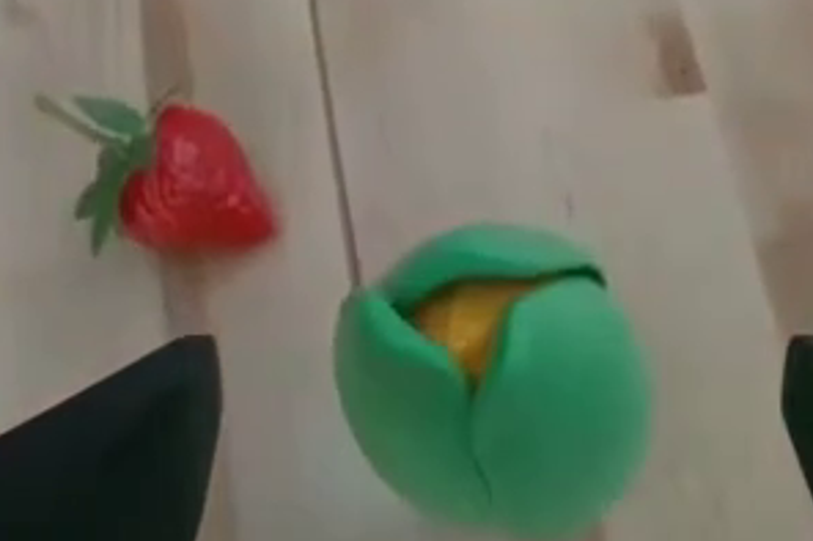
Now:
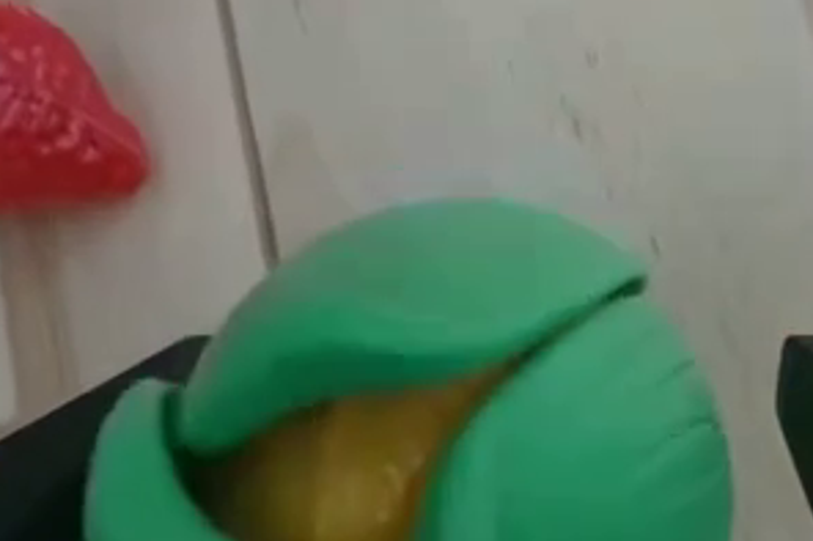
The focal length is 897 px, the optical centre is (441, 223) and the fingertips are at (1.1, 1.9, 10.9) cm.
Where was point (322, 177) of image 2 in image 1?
[394, 232]
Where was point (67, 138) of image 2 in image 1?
[233, 200]
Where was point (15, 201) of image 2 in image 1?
[193, 243]
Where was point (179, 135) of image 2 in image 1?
[296, 206]
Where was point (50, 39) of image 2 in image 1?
[225, 133]
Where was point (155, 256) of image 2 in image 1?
[271, 289]
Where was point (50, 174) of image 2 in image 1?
[221, 223]
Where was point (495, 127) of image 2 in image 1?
[512, 205]
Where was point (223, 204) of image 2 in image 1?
[324, 252]
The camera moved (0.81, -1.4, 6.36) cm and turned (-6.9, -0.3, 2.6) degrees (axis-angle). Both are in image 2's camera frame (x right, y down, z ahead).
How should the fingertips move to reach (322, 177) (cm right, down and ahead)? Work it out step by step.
Match in image 1: (394, 232)
Lens distortion: small
Without the rotation = (394, 232) rotated by (6.9, 0.3, -2.6) degrees = (396, 126)
Disparity in x = 396 - 322 = 74 px
Pixels from centre = 396 - 441 = -45 px
Depth = (focal length * move right - pixels from centre * move ahead) / disparity = (897 * 0.81 - (-45) * 6.36) / 74 = (726.57 - (-286.2)) / 74 = 1012.77 / 74 = 13.7 cm
Right of the camera = (x - centre x) * depth / focal length = (322 - 441) * 13.7 / 897 = -1.8 cm
Down from the camera = (y - centre y) * depth / focal length = (177 - 223) * 13.7 / 897 = -0.7 cm
From the fingertips = (right, down, depth) - fingertips = (-1.8, -0.7, 13.7) - (1.1, 1.9, 10.9) = (-2.9, -2.6, 2.8) cm
Between the fingers? no
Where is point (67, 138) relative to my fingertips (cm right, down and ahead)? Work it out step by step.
Match in image 1: (233, 200)
Lens distortion: small
Without the rotation = (233, 200) rotated by (6.9, 0.3, -2.6) degrees = (233, 101)
Disparity in x = 233 - 67 = 166 px
Pixels from centre = 233 - 441 = -208 px
Depth = (focal length * move right - pixels from centre * move ahead) / disparity = (897 * 0.81 - (-208) * 6.36) / 166 = (726.57 - (-1322.88)) / 166 = 2049.45 / 166 = 12.3 cm
Right of the camera = (x - centre x) * depth / focal length = (67 - 441) * 12.3 / 897 = -5.1 cm
Down from the camera = (y - centre y) * depth / focal length = (138 - 223) * 12.3 / 897 = -1.2 cm
From the fingertips = (right, down, depth) - fingertips = (-5.1, -1.2, 12.3) - (1.1, 1.9, 10.9) = (-6.2, -3.1, 1.4) cm
Between the fingers? no
